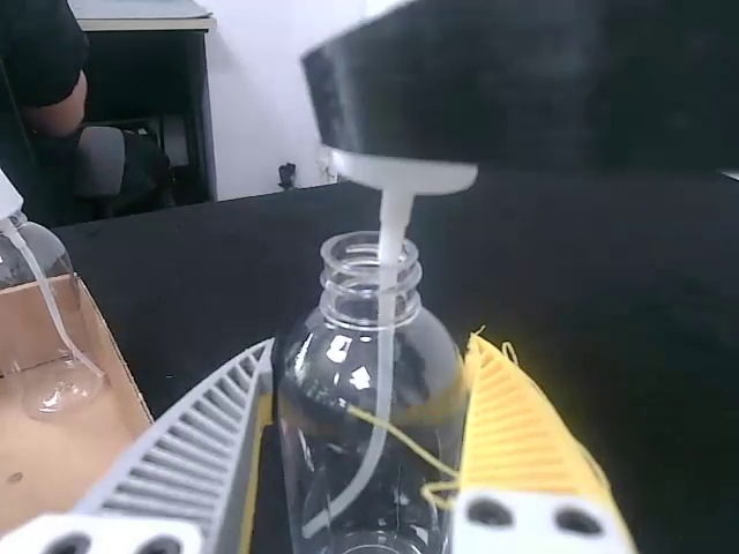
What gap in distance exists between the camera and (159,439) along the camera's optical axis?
96 millimetres

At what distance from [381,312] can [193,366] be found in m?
0.331

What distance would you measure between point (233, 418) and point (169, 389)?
12.25 inches

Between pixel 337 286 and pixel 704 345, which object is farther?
pixel 704 345

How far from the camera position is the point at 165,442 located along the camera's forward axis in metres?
0.095

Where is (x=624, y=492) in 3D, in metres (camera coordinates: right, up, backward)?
(0.139, -0.118, -0.286)

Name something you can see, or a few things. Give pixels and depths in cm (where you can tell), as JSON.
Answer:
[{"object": "tube", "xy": [387, 287], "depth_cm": 11.4}, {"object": "clear bottle", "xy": [346, 426]}]

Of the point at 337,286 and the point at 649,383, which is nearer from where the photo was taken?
the point at 337,286

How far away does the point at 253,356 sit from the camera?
126mm

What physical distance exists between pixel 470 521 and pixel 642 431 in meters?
0.303

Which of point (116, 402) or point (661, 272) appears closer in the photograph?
point (116, 402)

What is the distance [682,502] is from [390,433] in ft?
0.806

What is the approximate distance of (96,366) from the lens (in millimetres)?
397

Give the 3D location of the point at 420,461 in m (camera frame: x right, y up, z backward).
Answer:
(0.012, -0.041, -0.117)

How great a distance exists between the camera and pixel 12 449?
0.337m

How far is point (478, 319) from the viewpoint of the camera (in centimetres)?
46.4

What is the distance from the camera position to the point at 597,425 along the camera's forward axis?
13.19 inches

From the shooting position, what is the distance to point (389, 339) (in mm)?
117
